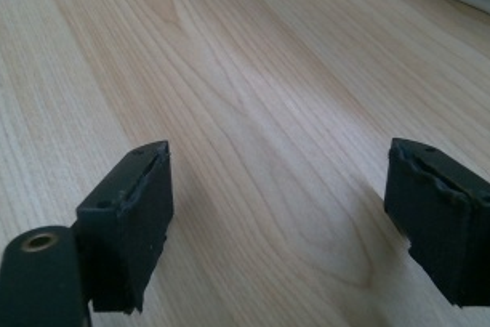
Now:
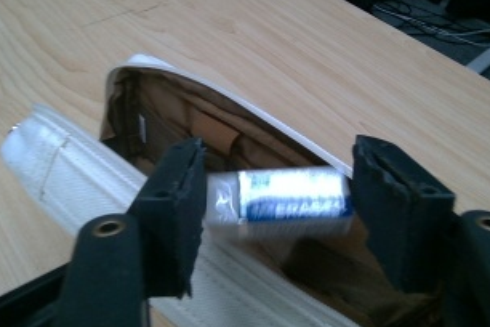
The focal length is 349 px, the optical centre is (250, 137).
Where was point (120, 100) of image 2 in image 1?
moved
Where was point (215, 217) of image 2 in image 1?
moved
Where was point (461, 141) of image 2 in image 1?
out of view
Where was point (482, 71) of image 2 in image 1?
out of view
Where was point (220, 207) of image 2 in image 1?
moved
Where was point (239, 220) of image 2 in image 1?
moved
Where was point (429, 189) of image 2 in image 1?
on the gripper
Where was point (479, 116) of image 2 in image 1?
out of view
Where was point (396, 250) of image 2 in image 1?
on the gripper
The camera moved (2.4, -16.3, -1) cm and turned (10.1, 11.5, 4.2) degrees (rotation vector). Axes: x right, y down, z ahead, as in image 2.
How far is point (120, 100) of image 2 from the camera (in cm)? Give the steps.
In image 1: it moved, so can't triangulate
Estimated depth ≈ 20.4 cm
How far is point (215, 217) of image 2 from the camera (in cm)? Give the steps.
In image 1: it moved, so can't triangulate
Estimated depth ≈ 8.8 cm
